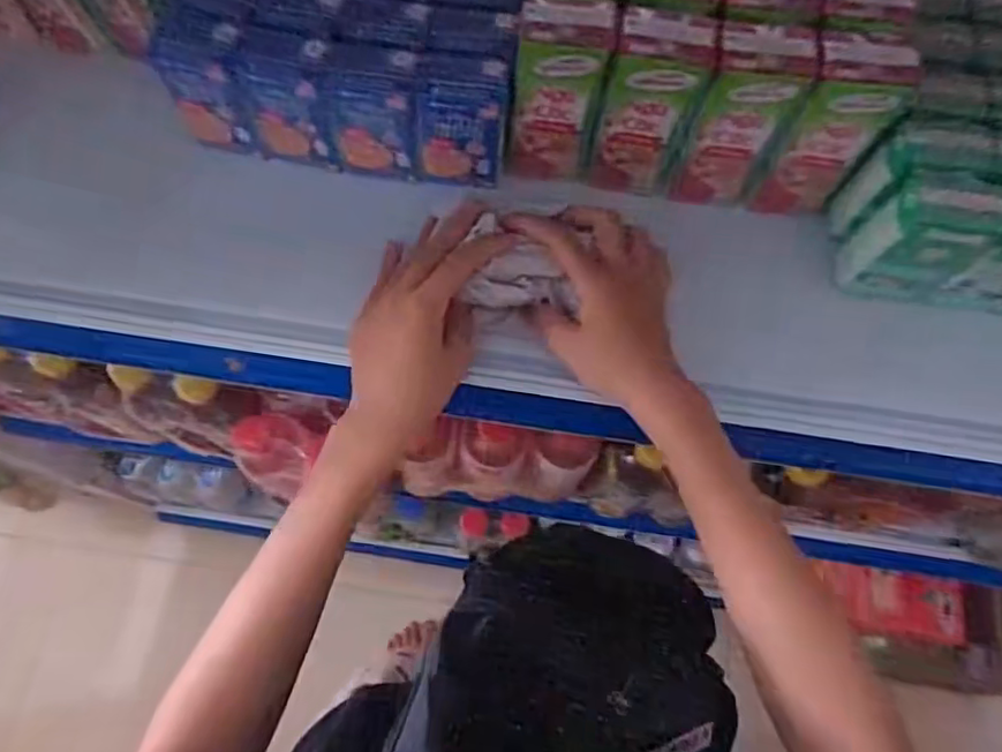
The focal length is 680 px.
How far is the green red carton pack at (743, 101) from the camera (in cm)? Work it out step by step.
Endpoints: (780, 23), (716, 204)
True span ≈ 11.5 cm
Span in the image = √((780 − 716)² + (204 − 23)²) = 192 px
Distance = focal length × true span / span in the image = 680 × 11.5 / 192 = 40.7 cm
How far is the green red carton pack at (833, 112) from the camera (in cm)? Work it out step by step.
Endpoints: (880, 41), (800, 213)
True span ≈ 11.3 cm
Span in the image = √((880 − 800)² + (213 − 41)²) = 190 px
Distance = focal length × true span / span in the image = 680 × 11.3 / 190 = 40.4 cm
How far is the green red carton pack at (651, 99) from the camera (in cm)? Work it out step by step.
Endpoints: (676, 10), (628, 192)
True span ≈ 11.3 cm
Span in the image = √((676 − 628)² + (192 − 10)²) = 188 px
Distance = focal length × true span / span in the image = 680 × 11.3 / 188 = 40.9 cm
